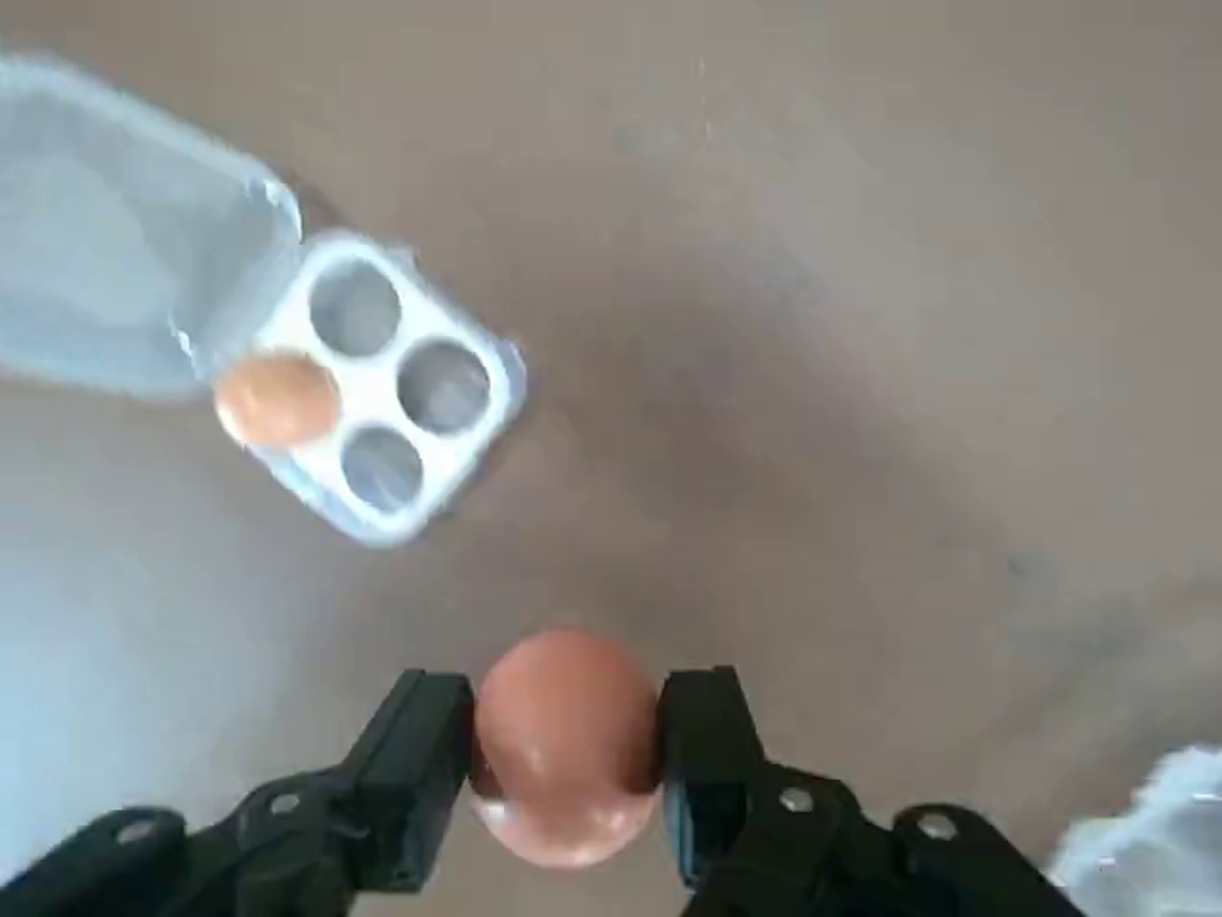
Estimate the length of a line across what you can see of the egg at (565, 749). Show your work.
Real size ≈ 4.0 cm
Edges: (565, 631), (565, 868)
Size in pixels = 868 - 631 = 237 px
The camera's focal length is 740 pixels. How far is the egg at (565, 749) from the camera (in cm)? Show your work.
Depth = focal length × real size / size in pixels = 740 × 4.0 / 237 = 12.5 cm
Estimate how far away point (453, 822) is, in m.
0.39
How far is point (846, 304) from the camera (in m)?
0.29
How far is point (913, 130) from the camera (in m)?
0.27
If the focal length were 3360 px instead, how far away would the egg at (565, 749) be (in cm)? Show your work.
Depth = focal length × real size / size in pixels = 3360 × 4.0 / 237 = 56.7 cm
